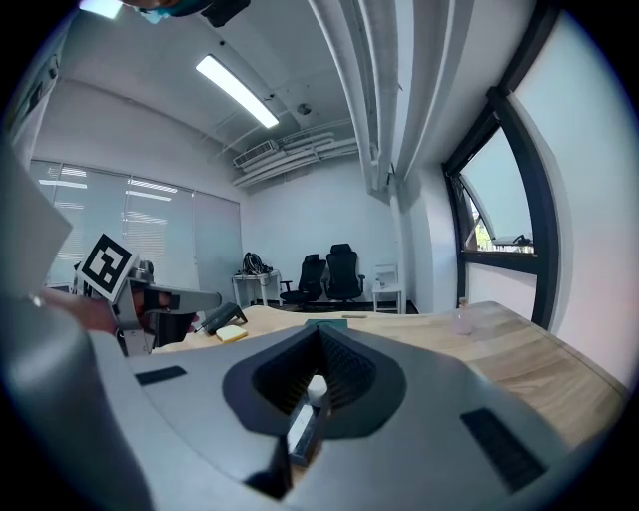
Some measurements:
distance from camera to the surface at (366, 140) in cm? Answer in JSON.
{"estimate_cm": 115}
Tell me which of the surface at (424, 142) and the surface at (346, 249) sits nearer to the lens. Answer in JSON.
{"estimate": "surface at (424, 142)"}
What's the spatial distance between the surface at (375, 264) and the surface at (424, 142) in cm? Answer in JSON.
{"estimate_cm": 191}
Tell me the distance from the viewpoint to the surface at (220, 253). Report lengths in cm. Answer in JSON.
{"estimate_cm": 265}
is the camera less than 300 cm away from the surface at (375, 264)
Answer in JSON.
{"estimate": true}
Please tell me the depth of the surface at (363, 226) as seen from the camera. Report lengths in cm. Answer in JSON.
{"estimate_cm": 253}
